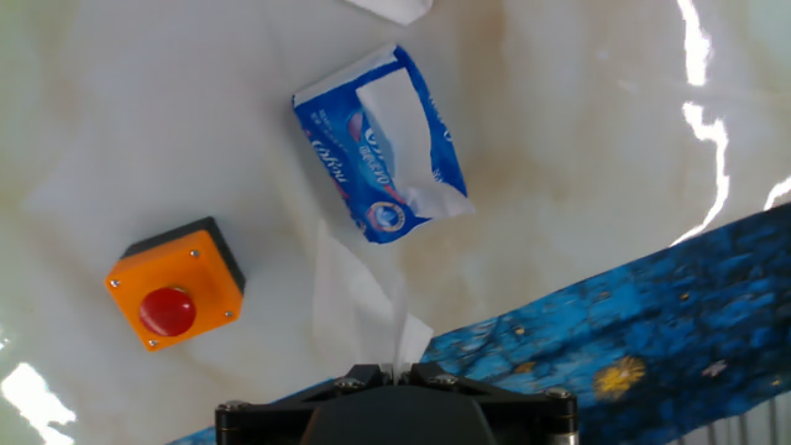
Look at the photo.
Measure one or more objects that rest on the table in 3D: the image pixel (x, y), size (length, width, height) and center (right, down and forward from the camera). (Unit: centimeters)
1. blue tissue pack: [377, 130]; [13.6, 9.9, 9.1]; [-0.7, -5.5, 43.8] cm
2. orange emergency stop button: [171, 288]; [8.3, 7.6, 8.5]; [-17.4, 4.9, 45.6] cm

